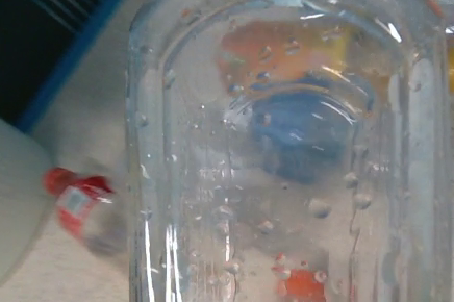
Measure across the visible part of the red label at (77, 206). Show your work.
True size ≈ 5.2 cm
Endpoints: (63, 226), (99, 176)
Apparent size = √((99 - 63)² + (226 - 176)²) = 62 px
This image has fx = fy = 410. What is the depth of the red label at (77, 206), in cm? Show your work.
Depth = focal length × true size / apparent size = 410 × 5.2 / 62 = 34.4 cm
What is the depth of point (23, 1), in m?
0.596
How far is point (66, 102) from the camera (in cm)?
56.4
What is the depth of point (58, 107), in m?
0.569
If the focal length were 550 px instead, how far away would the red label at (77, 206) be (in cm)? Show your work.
Depth = focal length × true size / apparent size = 550 × 5.2 / 62 = 46.1 cm
